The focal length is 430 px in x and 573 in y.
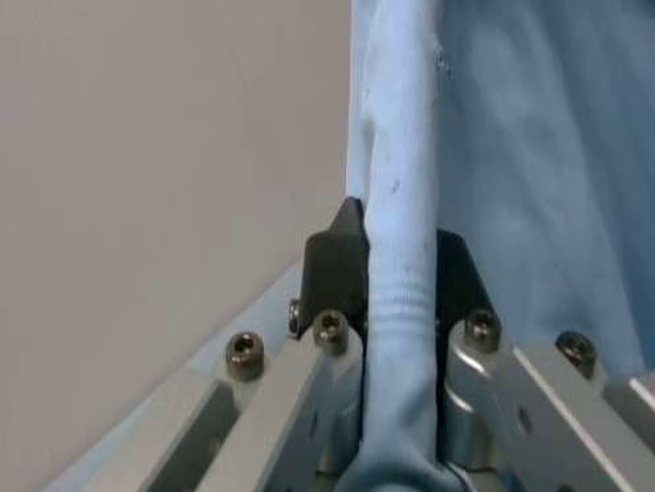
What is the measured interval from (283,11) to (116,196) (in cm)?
33.1

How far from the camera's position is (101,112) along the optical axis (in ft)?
1.89

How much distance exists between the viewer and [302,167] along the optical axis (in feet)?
2.28

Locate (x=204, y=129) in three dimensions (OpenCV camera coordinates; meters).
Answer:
(-0.180, -0.129, 0.631)

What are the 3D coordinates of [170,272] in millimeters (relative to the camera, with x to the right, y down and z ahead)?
(-223, 28, 615)

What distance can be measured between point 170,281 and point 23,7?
319 millimetres

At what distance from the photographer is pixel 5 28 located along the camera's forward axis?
20.92 inches

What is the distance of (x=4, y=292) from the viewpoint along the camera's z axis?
1.760 ft

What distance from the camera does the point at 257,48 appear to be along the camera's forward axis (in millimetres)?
665

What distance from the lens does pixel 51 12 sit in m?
0.55

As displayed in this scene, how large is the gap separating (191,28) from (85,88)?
0.16 meters

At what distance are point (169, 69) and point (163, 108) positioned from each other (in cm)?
4.3

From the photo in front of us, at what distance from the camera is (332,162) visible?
0.71 metres

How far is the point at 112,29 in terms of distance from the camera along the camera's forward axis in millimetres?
580

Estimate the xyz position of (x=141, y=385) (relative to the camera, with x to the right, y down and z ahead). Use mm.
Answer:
(-258, 144, 602)

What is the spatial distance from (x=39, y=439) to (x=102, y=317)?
134 millimetres

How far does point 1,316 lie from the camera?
53.6 centimetres

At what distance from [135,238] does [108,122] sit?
12.2 centimetres
